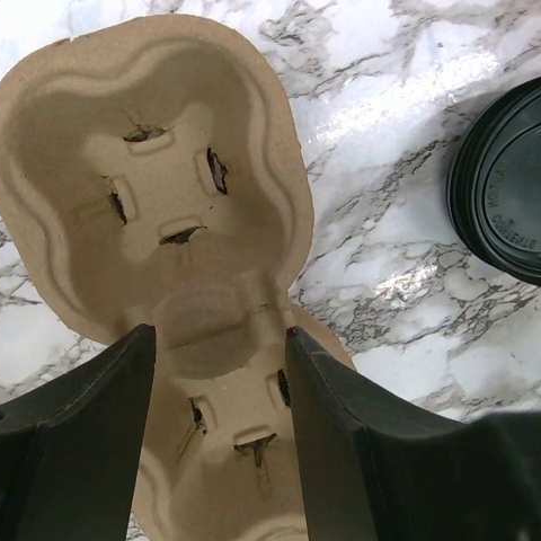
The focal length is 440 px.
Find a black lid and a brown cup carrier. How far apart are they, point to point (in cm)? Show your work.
Black lid: pixel (522, 179), depth ≈ 19.2 cm
Brown cup carrier: pixel (141, 158), depth ≈ 19.1 cm
Difference across the image ≈ 16.7 cm
Depth difference = 19.2 − 19.1 = 0.1 cm
Distance = √(difference across the image² + depth difference²) = √(16.7² + 0.1²) = 16.7 cm
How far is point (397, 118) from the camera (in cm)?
21.4
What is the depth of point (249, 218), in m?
0.185
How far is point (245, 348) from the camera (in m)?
0.172
